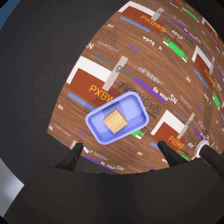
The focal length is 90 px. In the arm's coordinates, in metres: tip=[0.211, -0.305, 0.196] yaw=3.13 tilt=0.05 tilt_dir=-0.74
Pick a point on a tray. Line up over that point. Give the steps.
Tray: pixel (127, 110)
Where the gripper would land: (119, 119)
Gap right in the picture: about 0.023 m
Gap up in the picture: about 0.012 m
Picture right, in the arm's axes = (cos(yaw), sin(yaw)) = (cos(3.13), sin(3.13)) = (-1.000, 0.012)
Picture up, in the arm's axes = (-sin(yaw), cos(yaw)) = (-0.012, -1.000)
Move = gap right * picture right + gap up * picture up = 0.023 * (-1.000, 0.012) + 0.012 * (-0.012, -1.000) = (-0.023, -0.012) m
Target = tip + move = (0.211, -0.305) + (-0.023, -0.012) = (0.188, -0.317) m
Distance to move = sqrt((-0.023)^2 + (-0.012)^2) = 0.026 m
Already lined up (within 0.02 m)? 0.026 >= 0.02, so no
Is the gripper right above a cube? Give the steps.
Cube: pixel (115, 120)
Where the gripper would land: (119, 119)
Gap right in the picture: about -0.009 m
Gap up in the picture: about -0.002 m
Picture right, in the arm's axes = (cos(yaw), sin(yaw)) = (cos(3.13), sin(3.13)) = (-1.000, 0.012)
Picture up, in the arm's axes = (-sin(yaw), cos(yaw)) = (-0.012, -1.000)
Move = gap right * picture right + gap up * picture up = -0.009 * (-1.000, 0.012) + (-0.002) * (-0.012, -1.000) = (0.009, 0.002) m
Target = tip + move = (0.211, -0.305) + (0.009, 0.002) = (0.220, -0.303) m
Distance to move = sqrt(0.009^2 + 0.002^2) = 0.009 m
Lined up (within 0.02 m)? 0.009 < 0.02, so yes
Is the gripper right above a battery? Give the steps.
Battery: pixel (85, 148)
Where the gripper would land: (119, 119)
Gap right in the picture: about -0.108 m
Gap up in the picture: about -0.110 m
Picture right, in the arm's axes = (cos(yaw), sin(yaw)) = (cos(3.13), sin(3.13)) = (-1.000, 0.012)
Picture up, in the arm's axes = (-sin(yaw), cos(yaw)) = (-0.012, -1.000)
Move = gap right * picture right + gap up * picture up = -0.108 * (-1.000, 0.012) + (-0.110) * (-0.012, -1.000) = (0.109, 0.109) m
Target = tip + move = (0.211, -0.305) + (0.109, 0.109) = (0.320, -0.196) m
Distance to move = sqrt(0.109^2 + 0.109^2) = 0.154 m
Lined up (within 0.02 m)? 0.154 >= 0.02, so no
